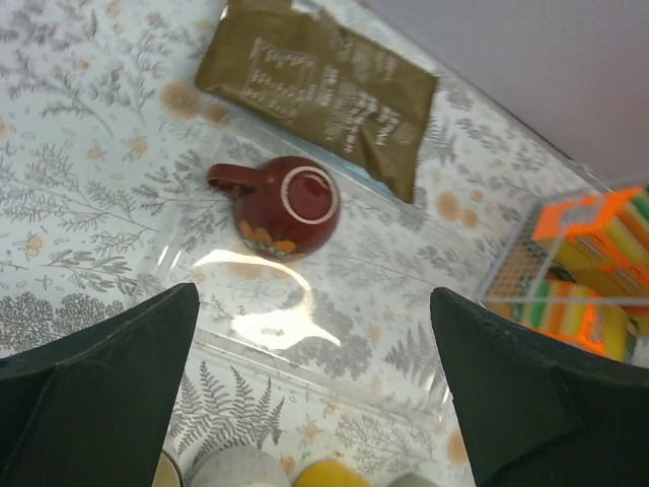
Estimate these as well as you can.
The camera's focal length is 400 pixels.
From the viewpoint of this photo, the handle is 0.376 m away.
